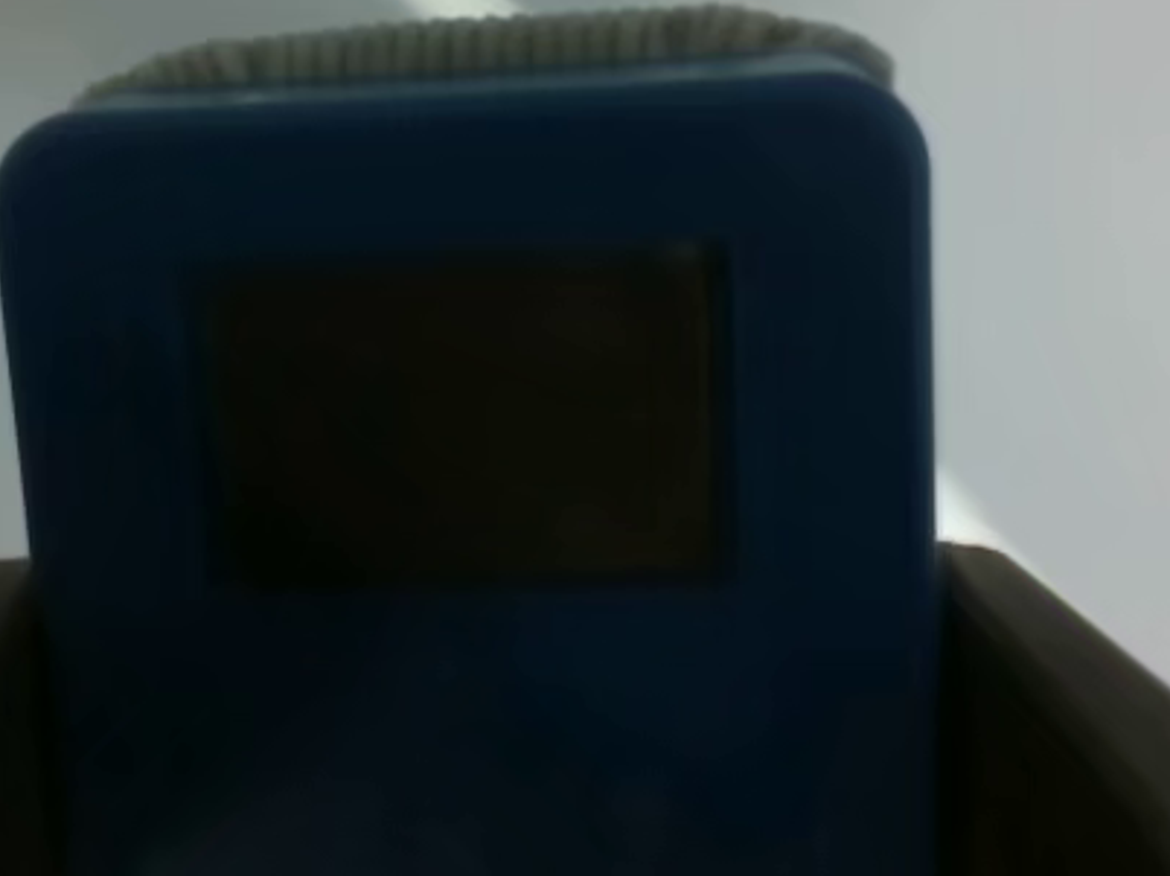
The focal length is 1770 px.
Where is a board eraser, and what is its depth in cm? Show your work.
Location: (470, 449)
Edges: (26, 504), (929, 487)
Size in the image = sqrt((929 - 26)**2 + (504 - 487)**2) = 903 px
Actual size ~ 5.2 cm
Distance = focal length * actual size / size in the image = 1770 * 5.2 / 903 = 10.2 cm
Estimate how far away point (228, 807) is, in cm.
10.5
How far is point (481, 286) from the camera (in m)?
0.099
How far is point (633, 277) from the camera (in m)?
0.098
